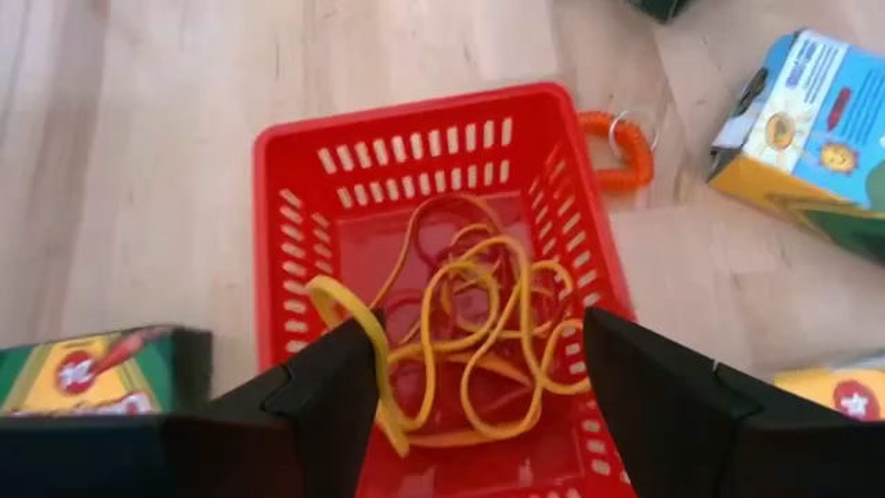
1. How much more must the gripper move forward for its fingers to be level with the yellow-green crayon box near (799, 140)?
Approximately 8.9 cm.
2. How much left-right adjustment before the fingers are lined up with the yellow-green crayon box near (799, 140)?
13.4 cm right.
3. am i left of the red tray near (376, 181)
No.
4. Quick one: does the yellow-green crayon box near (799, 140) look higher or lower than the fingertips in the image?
Higher.
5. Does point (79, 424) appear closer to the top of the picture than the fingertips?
No.
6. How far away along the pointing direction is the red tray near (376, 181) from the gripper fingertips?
Approximately 9.2 cm.
